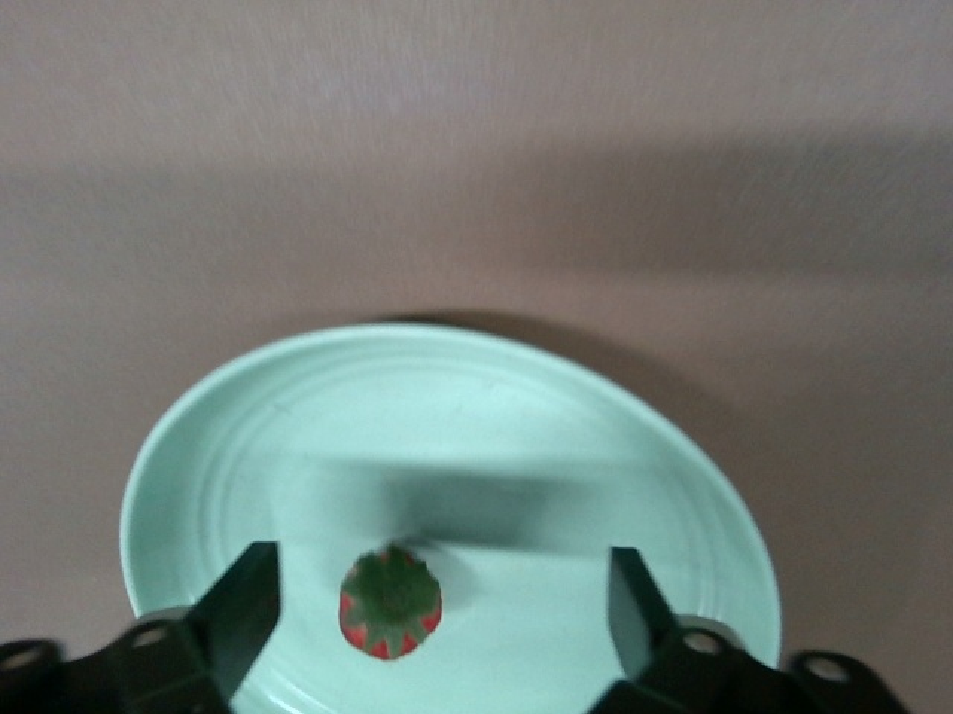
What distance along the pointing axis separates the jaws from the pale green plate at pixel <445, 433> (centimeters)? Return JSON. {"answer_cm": 1.0}
